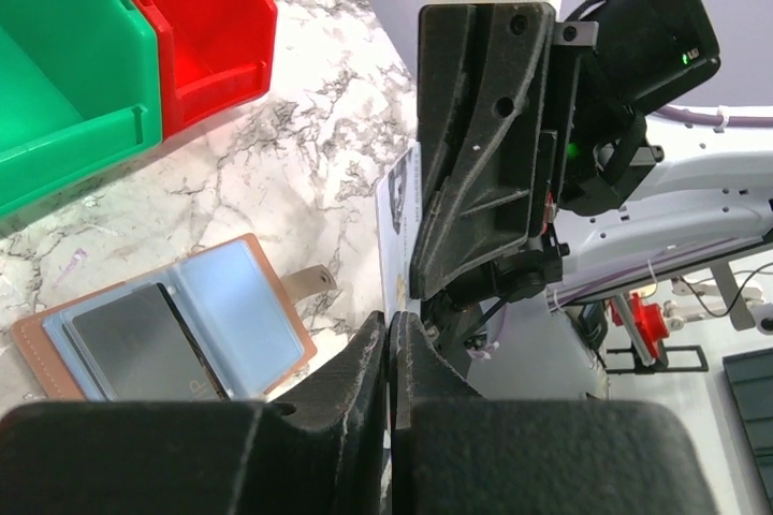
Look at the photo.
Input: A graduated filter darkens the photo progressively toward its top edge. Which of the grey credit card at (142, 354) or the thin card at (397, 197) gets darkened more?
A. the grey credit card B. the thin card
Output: B
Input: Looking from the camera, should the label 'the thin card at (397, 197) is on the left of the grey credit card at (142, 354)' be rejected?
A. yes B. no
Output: A
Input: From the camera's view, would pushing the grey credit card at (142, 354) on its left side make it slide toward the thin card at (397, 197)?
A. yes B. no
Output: A
